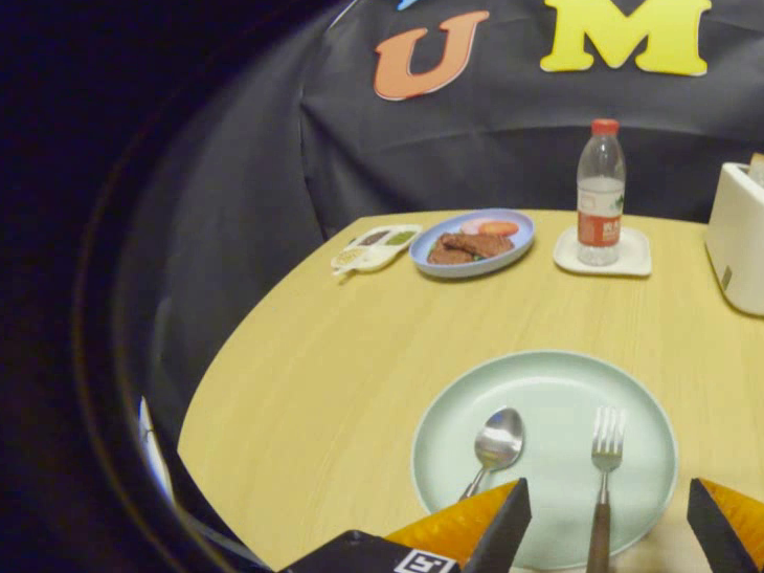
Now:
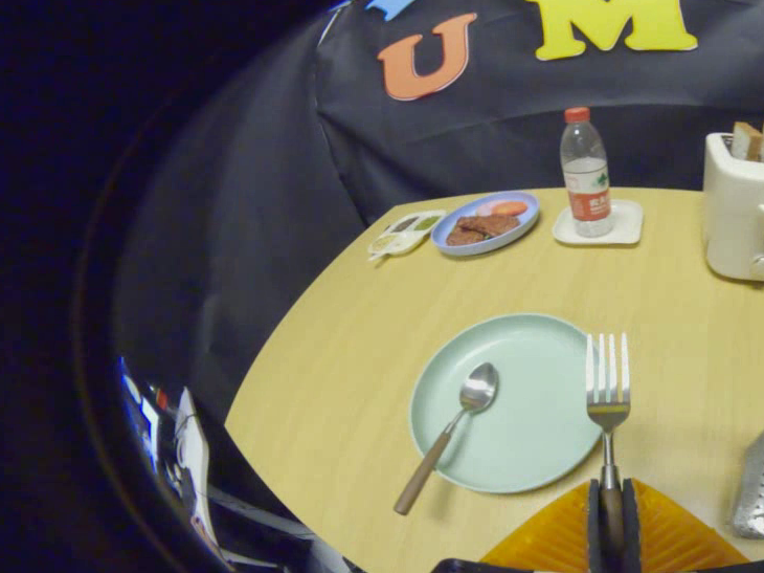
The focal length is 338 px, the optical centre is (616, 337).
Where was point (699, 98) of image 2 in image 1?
[699, 127]
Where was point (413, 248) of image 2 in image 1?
[386, 265]
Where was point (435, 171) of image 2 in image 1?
[409, 181]
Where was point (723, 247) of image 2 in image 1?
[748, 282]
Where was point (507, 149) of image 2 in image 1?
[491, 164]
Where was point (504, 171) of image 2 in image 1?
[485, 188]
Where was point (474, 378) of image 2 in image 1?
[493, 426]
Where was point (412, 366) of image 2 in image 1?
[400, 409]
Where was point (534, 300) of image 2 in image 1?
[544, 332]
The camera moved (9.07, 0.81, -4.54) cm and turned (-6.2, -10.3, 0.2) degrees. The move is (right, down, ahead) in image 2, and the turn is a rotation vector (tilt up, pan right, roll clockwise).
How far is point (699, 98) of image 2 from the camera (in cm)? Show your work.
In image 1: (699, 127)
Lens distortion: too large to triangulate
Depth by eye ≈ 47.8 cm
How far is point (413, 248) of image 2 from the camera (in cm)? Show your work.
In image 1: (386, 265)
Lens distortion: too large to triangulate
Depth by eye ≈ 53.7 cm
